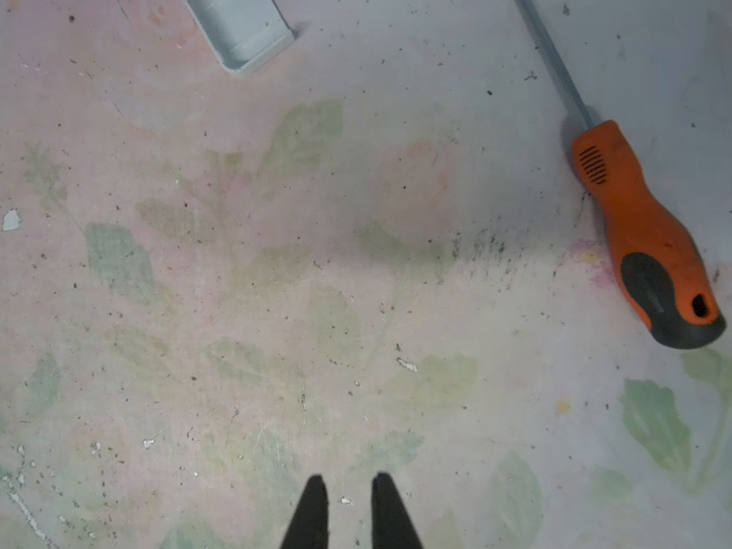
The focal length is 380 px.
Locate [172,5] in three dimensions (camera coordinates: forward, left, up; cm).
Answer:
(19.2, 10.0, 12.9)

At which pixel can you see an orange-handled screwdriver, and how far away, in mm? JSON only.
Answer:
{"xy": [639, 226], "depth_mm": 176}

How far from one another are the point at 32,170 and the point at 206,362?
0.136 m

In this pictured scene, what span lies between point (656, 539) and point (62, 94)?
15.10 inches

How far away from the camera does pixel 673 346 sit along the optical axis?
0.593 ft

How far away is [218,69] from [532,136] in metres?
0.162

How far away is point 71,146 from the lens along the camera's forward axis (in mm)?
198

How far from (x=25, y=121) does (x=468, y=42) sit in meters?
0.236

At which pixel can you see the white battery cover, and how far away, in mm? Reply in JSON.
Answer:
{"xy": [233, 2], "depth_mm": 190}

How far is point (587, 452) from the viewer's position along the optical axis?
20.6 centimetres

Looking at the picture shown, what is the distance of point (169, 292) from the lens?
7.95 inches

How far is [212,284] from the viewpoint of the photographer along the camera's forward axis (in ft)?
0.660

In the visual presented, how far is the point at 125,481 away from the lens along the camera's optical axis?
210mm

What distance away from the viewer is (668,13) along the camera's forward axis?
0.625ft

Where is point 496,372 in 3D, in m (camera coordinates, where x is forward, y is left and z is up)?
(0.204, -0.067, -0.048)

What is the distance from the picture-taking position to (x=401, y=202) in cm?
19.7
